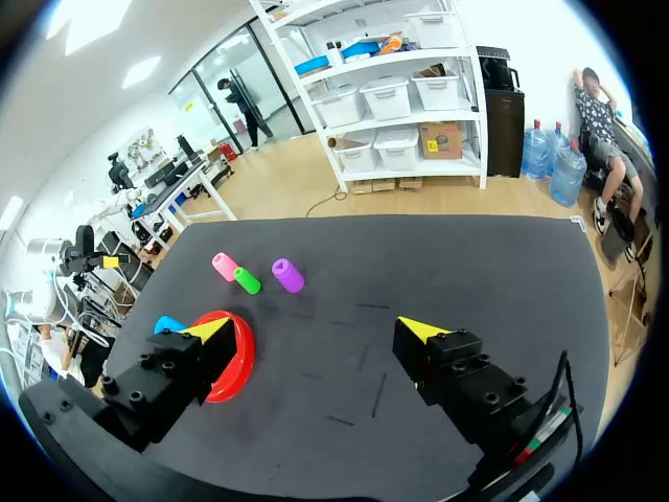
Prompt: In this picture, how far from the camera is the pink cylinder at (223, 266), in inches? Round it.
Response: Approximately 16 in.

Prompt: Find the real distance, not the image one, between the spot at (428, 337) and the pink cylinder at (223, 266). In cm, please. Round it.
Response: Approximately 42 cm.

